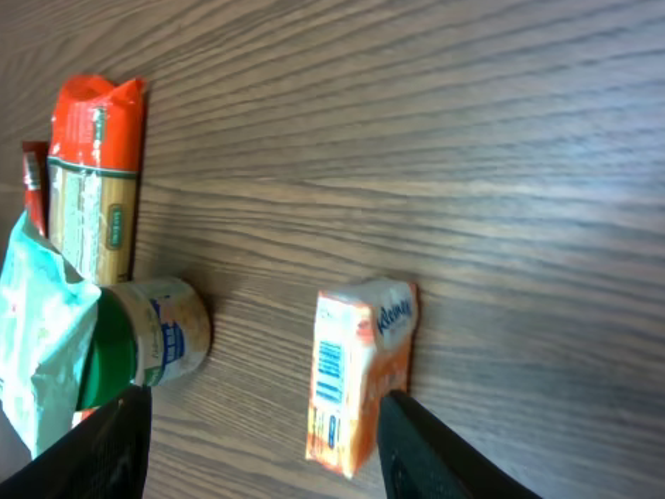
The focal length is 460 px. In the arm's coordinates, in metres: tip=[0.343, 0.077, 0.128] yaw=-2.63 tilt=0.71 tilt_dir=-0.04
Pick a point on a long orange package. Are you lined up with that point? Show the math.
Long orange package: pixel (366, 315)
Where the gripper would land if it went straight down: (449, 303)
Error right in the image: about -0.017 m
Error up in the image: about 0.001 m
Image right, in the arm's axes = (cos(yaw), sin(yaw)) = (cos(-2.63), sin(-2.63)) = (-0.872, -0.490)
Image up, in the arm's axes = (-sin(yaw), cos(yaw)) = (0.490, -0.872)
Move = error right * image right + error up * image up = -0.017 * (-0.872, -0.490) + 0.001 * (0.490, -0.872) = (0.015, 0.007) m
Goal = tip + move = (0.343, 0.077) + (0.015, 0.007) = (0.358, 0.084) m
Length of the move = sqrt(0.015^2 + 0.007^2) = 0.017 m
Lined up (within 0.02 m)? 0.017 < 0.02, so yes
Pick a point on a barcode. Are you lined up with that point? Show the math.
Barcode: pixel (329, 385)
Where the gripper would land if it went straight down: (449, 303)
Error right in the image: about -0.031 m
Error up in the image: about -0.029 m
Image right, in the arm's axes = (cos(yaw), sin(yaw)) = (cos(-2.63), sin(-2.63)) = (-0.872, -0.490)
Image up, in the arm's axes = (-sin(yaw), cos(yaw)) = (0.490, -0.872)
Move = error right * image right + error up * image up = -0.031 * (-0.872, -0.490) + (-0.029) * (0.490, -0.872) = (0.013, 0.040) m
Goal = tip + move = (0.343, 0.077) + (0.013, 0.040) = (0.356, 0.117) m
Length of the move = sqrt(0.013^2 + 0.040^2) = 0.042 m
Lined up (within 0.02 m)? 0.042 >= 0.02, so no
